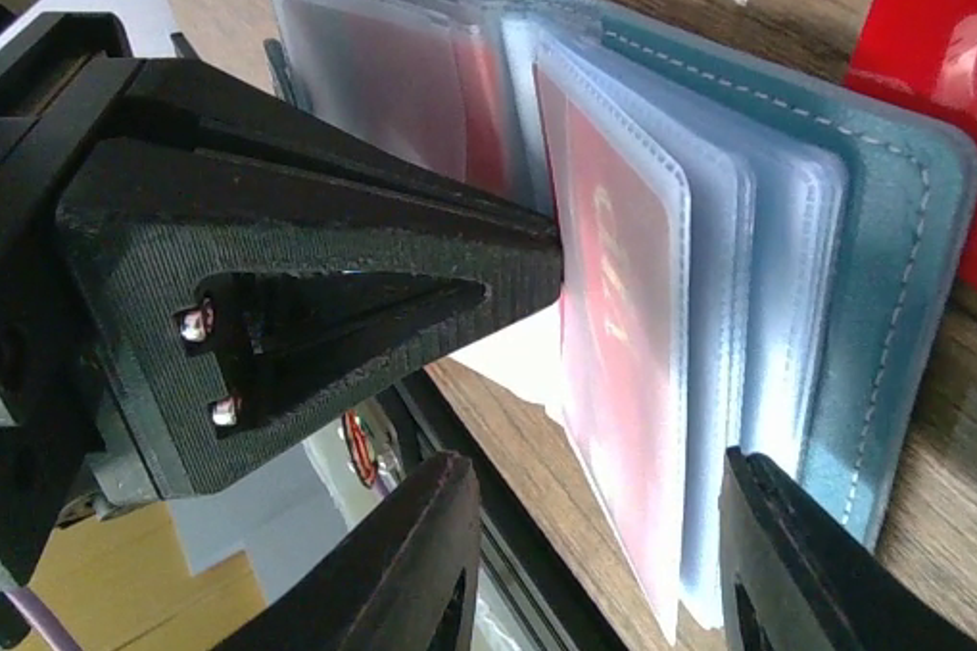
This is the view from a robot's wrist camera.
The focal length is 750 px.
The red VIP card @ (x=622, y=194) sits 4 cm from the gripper's fingertips.
